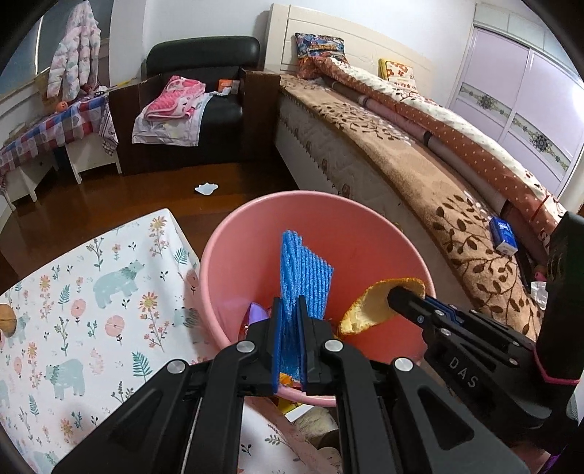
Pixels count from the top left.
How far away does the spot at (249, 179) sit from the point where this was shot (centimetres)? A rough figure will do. 114 cm
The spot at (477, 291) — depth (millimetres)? 270 mm
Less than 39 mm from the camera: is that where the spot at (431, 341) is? no
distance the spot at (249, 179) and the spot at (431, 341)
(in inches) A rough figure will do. 46 in
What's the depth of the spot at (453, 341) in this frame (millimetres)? 78 mm
